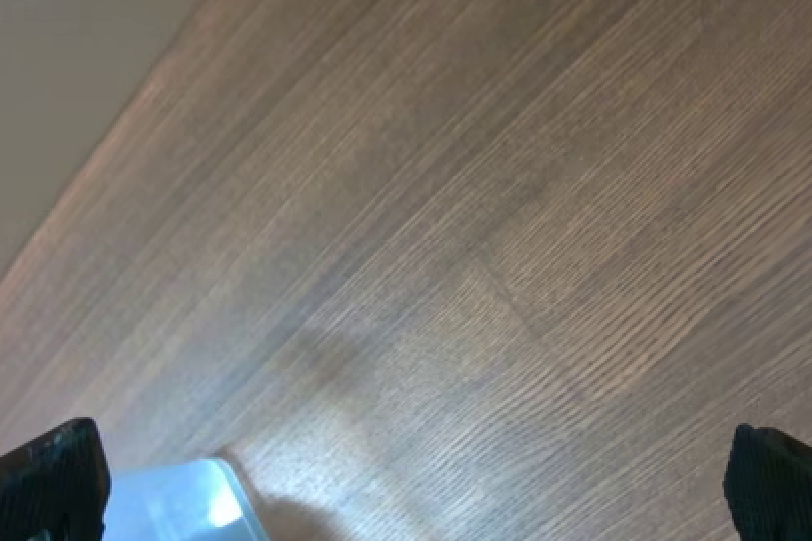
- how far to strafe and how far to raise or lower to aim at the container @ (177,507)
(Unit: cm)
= 16.6 to the left; 27.4 down
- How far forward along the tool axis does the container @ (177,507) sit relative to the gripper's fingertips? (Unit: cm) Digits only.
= 22.7
